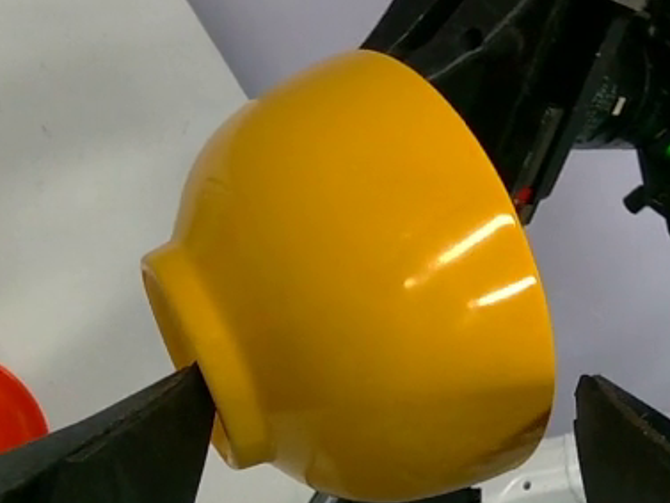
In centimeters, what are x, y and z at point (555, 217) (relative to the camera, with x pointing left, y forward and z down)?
(-24.2, 74.5, -3.7)

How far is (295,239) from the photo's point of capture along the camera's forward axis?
129 mm

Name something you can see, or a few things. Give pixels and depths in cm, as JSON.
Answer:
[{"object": "yellow-orange bowl", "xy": [370, 263], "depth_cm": 12.4}]

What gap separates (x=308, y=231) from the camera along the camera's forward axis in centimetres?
12.8

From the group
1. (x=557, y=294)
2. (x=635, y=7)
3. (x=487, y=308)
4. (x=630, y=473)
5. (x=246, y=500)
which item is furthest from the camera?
(x=557, y=294)

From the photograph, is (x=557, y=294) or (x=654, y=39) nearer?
(x=654, y=39)

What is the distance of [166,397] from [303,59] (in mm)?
703

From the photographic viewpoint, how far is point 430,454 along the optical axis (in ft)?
0.434

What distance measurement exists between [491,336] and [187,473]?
64 millimetres

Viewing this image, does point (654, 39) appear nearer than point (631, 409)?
No

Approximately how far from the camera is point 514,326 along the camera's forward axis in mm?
125

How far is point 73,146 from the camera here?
57.4 cm

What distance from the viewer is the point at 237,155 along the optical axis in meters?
0.142

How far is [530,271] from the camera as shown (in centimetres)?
12.6

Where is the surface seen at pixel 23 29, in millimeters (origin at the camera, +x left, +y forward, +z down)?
(239, 584, -171)

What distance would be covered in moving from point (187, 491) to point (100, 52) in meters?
0.575

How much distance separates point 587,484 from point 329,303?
0.062 meters

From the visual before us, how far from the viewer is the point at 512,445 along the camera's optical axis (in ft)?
0.444
